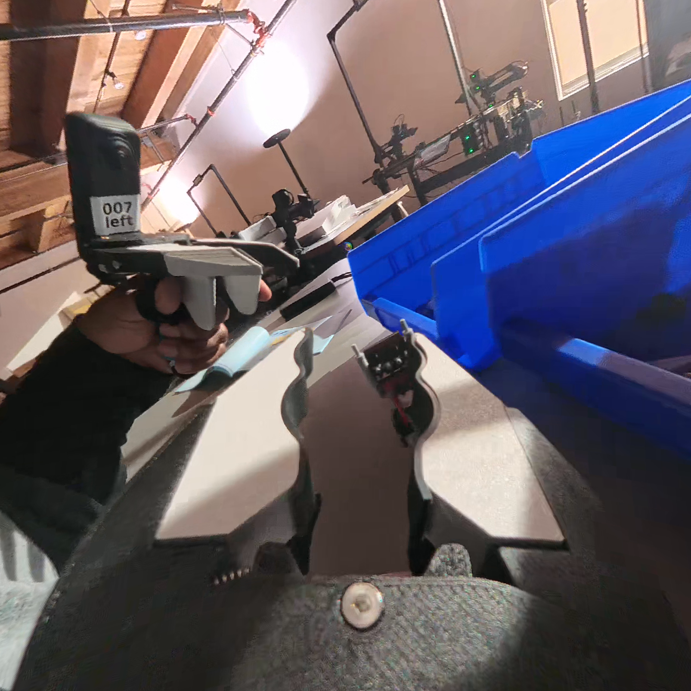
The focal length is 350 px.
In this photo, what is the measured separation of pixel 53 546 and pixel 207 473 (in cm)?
29.4

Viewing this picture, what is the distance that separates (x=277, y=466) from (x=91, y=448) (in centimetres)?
32.7

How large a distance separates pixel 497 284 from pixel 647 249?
0.344 feet

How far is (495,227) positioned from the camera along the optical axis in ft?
0.739

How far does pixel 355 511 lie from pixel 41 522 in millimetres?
247

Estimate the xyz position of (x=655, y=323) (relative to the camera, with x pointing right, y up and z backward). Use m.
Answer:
(0.204, 0.014, -0.217)

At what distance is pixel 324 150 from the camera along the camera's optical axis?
458.5 centimetres

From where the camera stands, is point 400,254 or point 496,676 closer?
point 496,676

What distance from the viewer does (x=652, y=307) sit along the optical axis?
225 millimetres

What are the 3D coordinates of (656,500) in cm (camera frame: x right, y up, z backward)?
(13.4, -6.7, -13.7)

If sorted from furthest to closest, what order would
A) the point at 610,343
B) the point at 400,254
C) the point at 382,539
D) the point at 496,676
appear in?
the point at 400,254, the point at 610,343, the point at 382,539, the point at 496,676

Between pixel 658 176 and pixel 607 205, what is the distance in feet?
0.118

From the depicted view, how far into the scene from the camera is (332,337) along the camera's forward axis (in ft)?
1.675

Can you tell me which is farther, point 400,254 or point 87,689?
point 400,254

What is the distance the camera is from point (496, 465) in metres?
0.074

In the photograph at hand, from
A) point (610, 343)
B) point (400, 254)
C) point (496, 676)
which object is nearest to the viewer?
point (496, 676)

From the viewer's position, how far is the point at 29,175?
200.40 inches

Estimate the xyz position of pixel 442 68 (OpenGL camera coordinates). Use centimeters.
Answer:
(90.8, 251.3, -331.1)

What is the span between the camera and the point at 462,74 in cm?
248.4

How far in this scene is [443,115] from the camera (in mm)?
3476

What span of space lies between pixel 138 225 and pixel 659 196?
390mm

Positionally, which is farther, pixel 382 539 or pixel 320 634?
pixel 382 539

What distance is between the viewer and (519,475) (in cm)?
7.2
